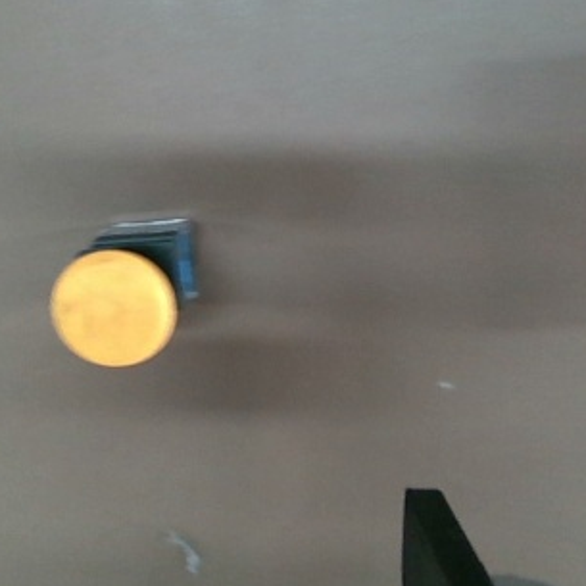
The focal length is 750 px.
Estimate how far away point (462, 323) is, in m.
0.316
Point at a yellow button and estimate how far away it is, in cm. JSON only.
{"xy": [114, 300], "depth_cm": 23.9}
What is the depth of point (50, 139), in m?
0.308
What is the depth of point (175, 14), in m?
0.294
